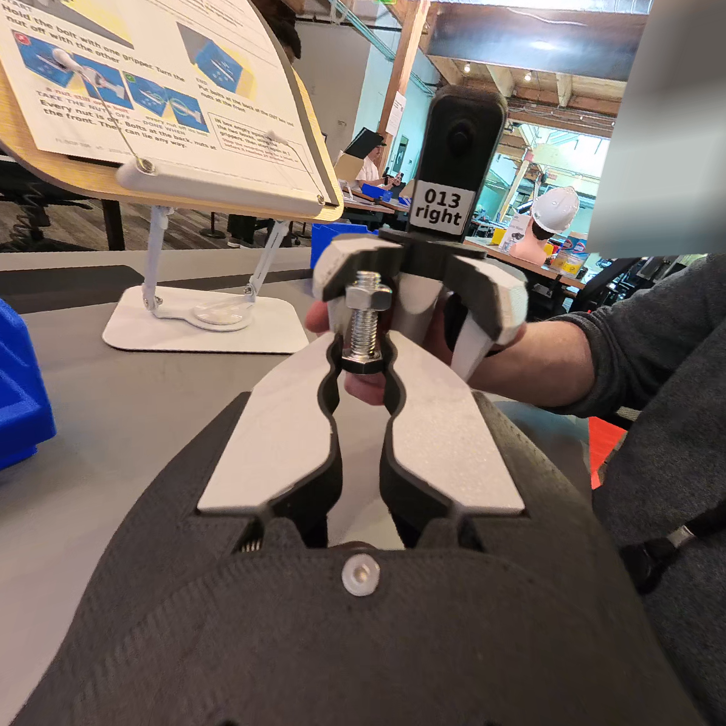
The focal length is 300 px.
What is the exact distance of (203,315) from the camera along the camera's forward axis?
39.4 cm

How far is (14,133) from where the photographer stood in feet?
0.661

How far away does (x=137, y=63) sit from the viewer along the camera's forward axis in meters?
0.268

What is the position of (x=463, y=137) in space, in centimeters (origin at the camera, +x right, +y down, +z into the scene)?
(6.0, -13.4, 18.1)

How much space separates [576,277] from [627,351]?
5.261 ft

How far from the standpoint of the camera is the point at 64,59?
222mm

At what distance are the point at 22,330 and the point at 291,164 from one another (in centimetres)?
32.5

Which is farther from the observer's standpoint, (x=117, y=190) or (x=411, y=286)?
(x=117, y=190)

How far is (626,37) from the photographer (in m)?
2.977

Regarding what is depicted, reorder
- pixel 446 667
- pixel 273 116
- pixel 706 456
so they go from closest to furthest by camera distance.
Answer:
pixel 446 667 → pixel 706 456 → pixel 273 116

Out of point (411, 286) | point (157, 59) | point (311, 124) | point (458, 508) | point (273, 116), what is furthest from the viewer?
point (311, 124)

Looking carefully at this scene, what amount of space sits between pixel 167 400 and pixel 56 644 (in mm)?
173

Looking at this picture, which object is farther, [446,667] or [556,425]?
[556,425]

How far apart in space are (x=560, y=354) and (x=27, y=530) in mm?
465

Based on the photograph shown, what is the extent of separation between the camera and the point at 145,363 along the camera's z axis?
0.311 m

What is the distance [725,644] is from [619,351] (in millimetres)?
273

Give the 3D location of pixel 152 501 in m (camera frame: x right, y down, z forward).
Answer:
(-0.044, 0.029, 0.063)

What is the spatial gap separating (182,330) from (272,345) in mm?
107

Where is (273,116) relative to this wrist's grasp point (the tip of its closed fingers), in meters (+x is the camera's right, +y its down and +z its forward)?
(-0.110, -0.293, 0.233)

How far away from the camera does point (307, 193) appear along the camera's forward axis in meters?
0.361

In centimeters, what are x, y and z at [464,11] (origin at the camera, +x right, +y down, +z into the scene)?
(120.8, -416.2, 361.1)

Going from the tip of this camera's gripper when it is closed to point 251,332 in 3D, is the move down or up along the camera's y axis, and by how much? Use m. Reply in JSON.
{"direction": "up", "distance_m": 0.029}

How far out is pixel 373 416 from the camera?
13.40 inches

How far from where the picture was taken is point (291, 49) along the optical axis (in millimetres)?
4579

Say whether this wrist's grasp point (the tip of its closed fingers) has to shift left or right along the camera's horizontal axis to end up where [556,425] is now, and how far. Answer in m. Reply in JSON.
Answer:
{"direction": "right", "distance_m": 0.271}

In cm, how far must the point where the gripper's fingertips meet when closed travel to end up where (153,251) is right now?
29.4

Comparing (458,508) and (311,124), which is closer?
(458,508)
